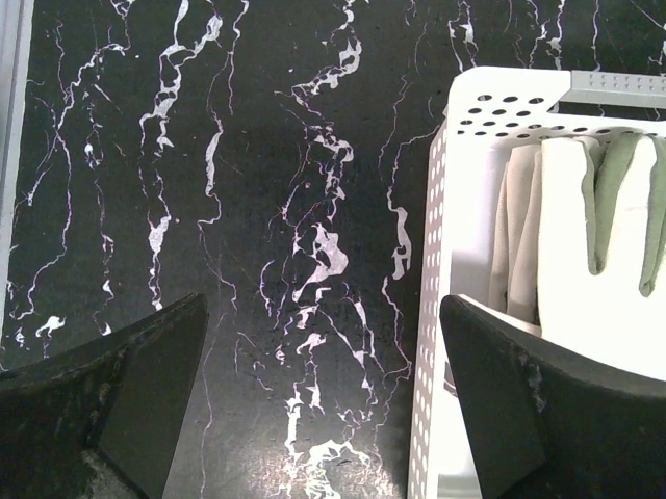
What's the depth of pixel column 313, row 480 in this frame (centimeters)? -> 28.6 cm
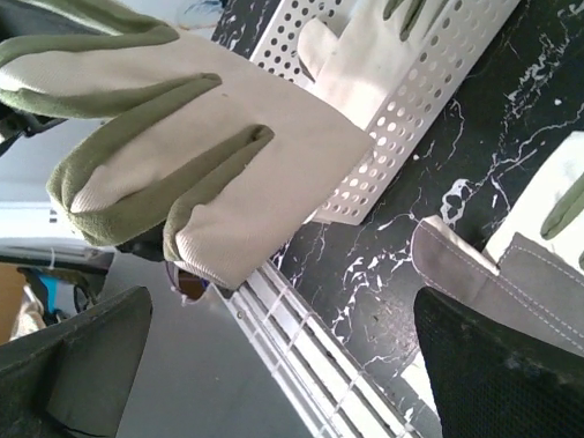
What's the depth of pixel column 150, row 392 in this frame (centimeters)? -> 70.0 cm
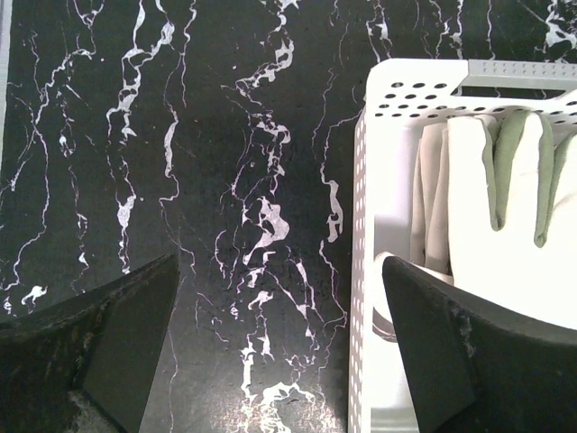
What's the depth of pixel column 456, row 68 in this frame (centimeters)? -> 22.3 cm
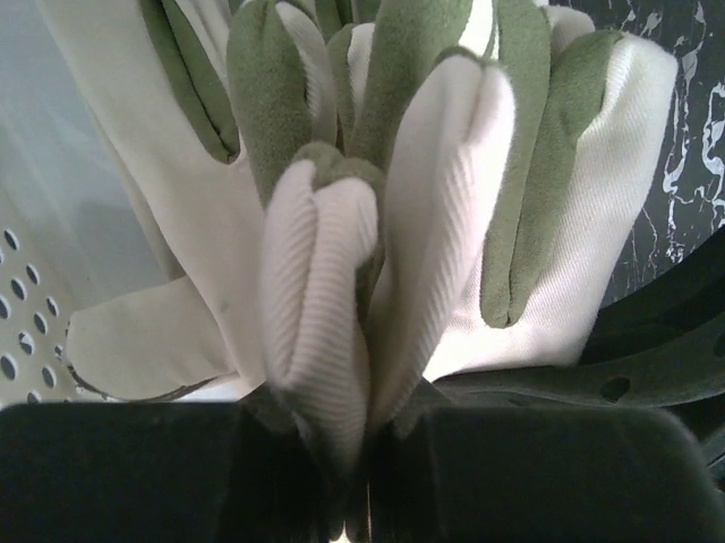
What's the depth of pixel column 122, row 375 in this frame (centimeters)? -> 17.7 cm
